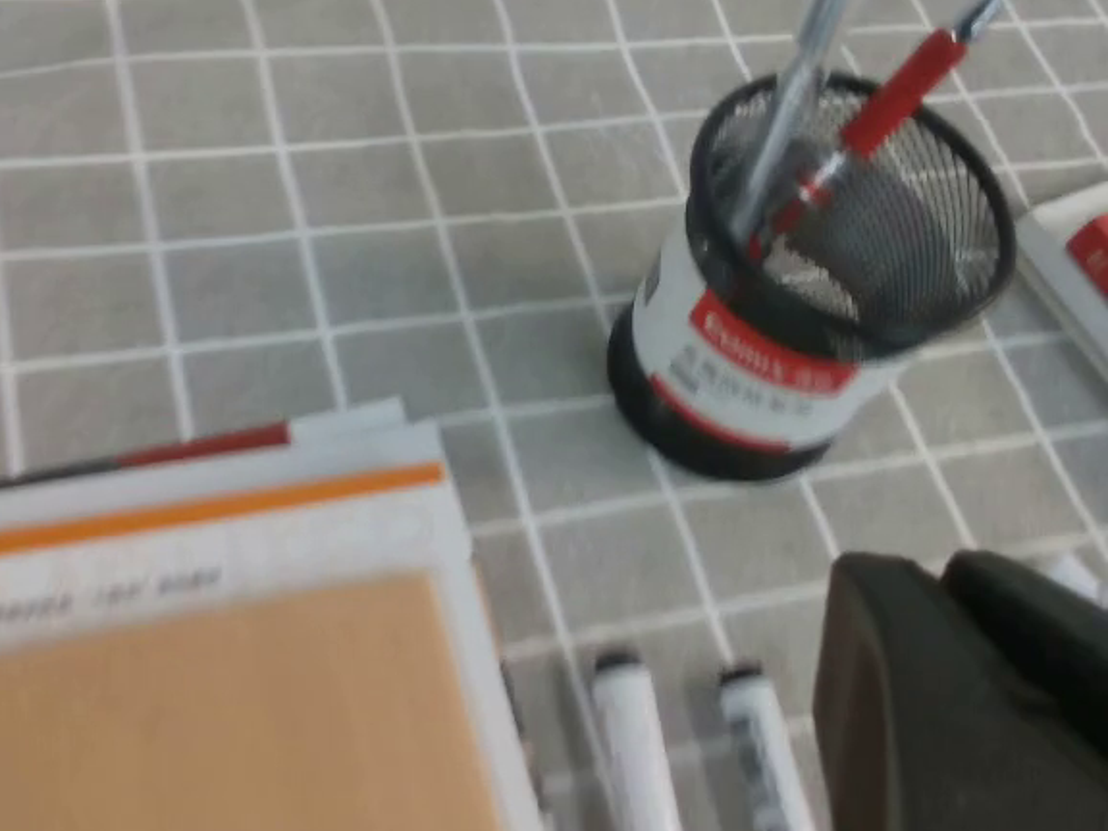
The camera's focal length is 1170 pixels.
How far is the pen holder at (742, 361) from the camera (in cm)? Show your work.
Actual size ≈ 13.4 cm
Edges: (622, 412), (945, 120)
Apparent size = √((945 − 622)² + (412 − 120)²) = 435 px
Distance from the camera = focal length × actual size / apparent size = 1170 × 13.4 / 435 = 36.0 cm
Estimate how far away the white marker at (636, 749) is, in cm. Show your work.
Actual size ≈ 1.5 cm
Edges: (610, 755), (663, 744)
Apparent size = √((663 − 610)² + (755 − 744)²) = 54 px
Distance from the camera = focal length × actual size / apparent size = 1170 × 1.5 / 54 = 32.5 cm
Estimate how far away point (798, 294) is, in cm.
31.1
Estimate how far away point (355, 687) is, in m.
0.309
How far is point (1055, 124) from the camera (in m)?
0.520
